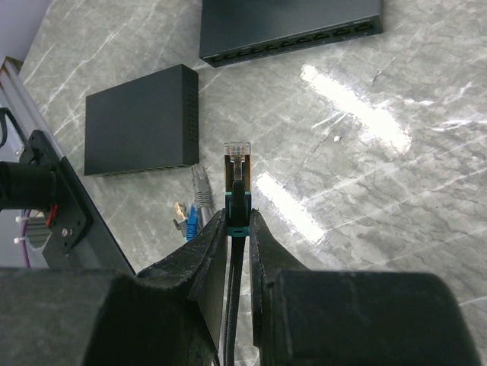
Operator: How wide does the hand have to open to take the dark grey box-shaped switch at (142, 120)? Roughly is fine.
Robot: 10cm.
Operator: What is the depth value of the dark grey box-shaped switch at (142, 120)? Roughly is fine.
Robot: 32cm.
